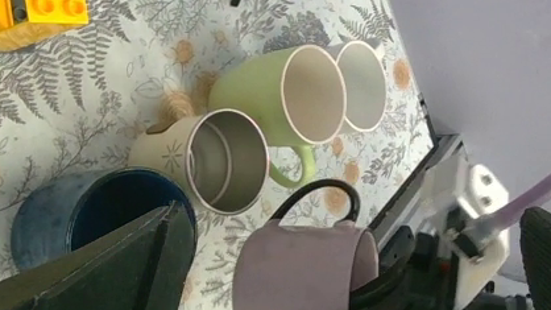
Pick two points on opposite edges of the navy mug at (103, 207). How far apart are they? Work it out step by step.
Actual size ≈ 10.7 cm
Endpoints: (12, 231), (180, 188)
Size in pixels = sqrt((180 - 12)^2 + (231 - 188)^2) = 173 px
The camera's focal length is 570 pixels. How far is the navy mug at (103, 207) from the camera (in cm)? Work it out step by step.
Depth = focal length * actual size / size in pixels = 570 * 10.7 / 173 = 35.3 cm
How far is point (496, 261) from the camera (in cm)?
28.7
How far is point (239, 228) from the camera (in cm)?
52.3
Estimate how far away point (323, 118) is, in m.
0.491
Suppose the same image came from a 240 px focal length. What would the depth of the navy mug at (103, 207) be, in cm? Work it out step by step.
Depth = focal length * actual size / size in pixels = 240 * 10.7 / 173 = 14.8 cm
